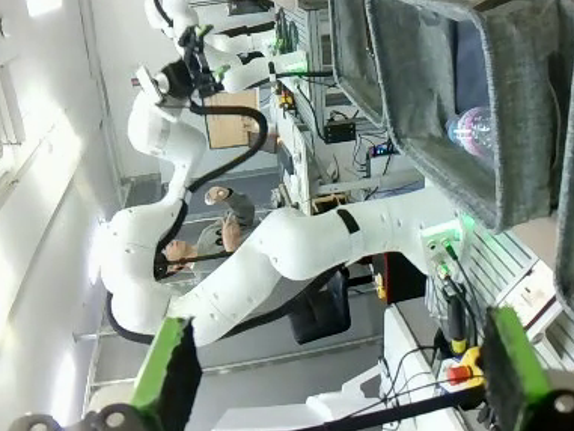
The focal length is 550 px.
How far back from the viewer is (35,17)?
3.60 m

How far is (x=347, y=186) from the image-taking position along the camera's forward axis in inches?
99.83

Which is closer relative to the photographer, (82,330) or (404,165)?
(404,165)

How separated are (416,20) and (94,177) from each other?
4513mm

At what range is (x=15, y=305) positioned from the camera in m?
2.98

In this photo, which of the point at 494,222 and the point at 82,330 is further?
the point at 82,330

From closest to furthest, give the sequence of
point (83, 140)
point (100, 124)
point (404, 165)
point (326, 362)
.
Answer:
point (404, 165), point (326, 362), point (83, 140), point (100, 124)

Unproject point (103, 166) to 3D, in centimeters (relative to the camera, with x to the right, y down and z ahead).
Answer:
(-175.7, -44.2, 498.4)

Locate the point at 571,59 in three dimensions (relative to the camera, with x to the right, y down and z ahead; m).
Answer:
(0.244, -0.131, 0.409)

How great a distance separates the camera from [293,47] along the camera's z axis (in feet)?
8.18

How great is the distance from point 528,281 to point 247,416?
0.96 m

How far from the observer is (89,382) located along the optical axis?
11.902 feet

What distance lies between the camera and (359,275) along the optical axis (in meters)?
3.34

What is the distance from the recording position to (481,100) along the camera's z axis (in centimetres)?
61.7

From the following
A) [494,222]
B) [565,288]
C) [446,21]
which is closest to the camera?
[565,288]

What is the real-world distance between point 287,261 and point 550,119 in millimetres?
603

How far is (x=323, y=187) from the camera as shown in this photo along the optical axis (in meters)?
2.57

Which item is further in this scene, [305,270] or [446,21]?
[305,270]

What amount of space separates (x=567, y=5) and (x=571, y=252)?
21.5 cm

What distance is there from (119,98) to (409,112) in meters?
4.98

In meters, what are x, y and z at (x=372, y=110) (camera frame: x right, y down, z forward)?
(0.139, -0.170, 0.868)

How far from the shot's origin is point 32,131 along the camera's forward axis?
136.55 inches

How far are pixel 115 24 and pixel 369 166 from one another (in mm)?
3552
